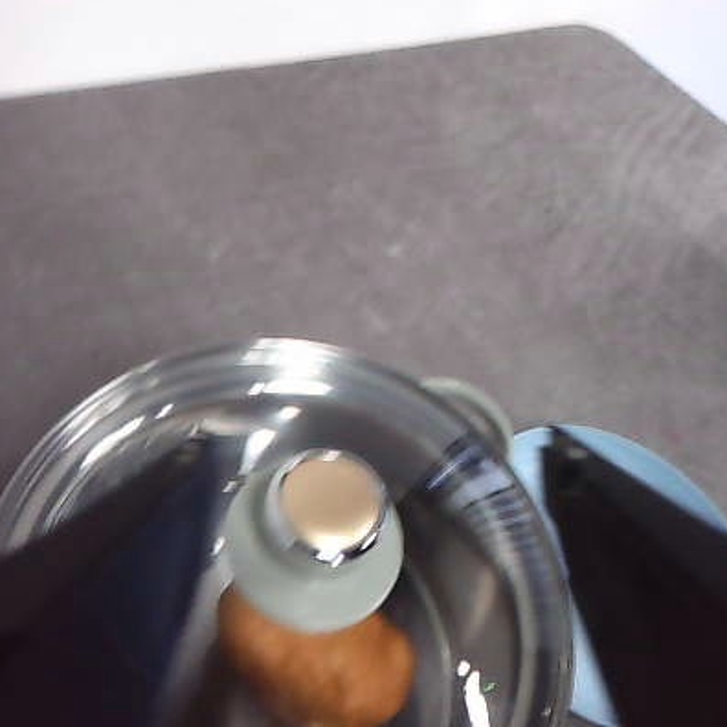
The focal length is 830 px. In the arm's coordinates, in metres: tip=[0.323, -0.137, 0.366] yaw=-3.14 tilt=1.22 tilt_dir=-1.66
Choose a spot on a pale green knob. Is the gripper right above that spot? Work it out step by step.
Pale green knob: pixel (314, 535)
Going straight down, the gripper lands: below the picture
Offset right in the picture ≈ 0.012 m
Offset up in the picture ≈ 0.087 m
Picture right, in the arm's axes = (cos(yaw), sin(yaw)) = (cos(-3.14), sin(-3.14)) = (-1.000, -0.002)
Picture up, in the arm's axes = (-sin(yaw), cos(yaw)) = (0.002, -1.000)
Move = offset right · picture right + offset up · picture up = 0.012 · (-1.000, -0.002) + 0.087 · (0.002, -1.000) = (-0.012, -0.087) m
Goal = tip + move = (0.323, -0.137) + (-0.012, -0.087) = (0.311, -0.224) m
Length of the move = √((-0.012)² + (-0.087)²) = 0.088 m
Lined up (within 0.02 m)? 0.088 ≥ 0.02, so no
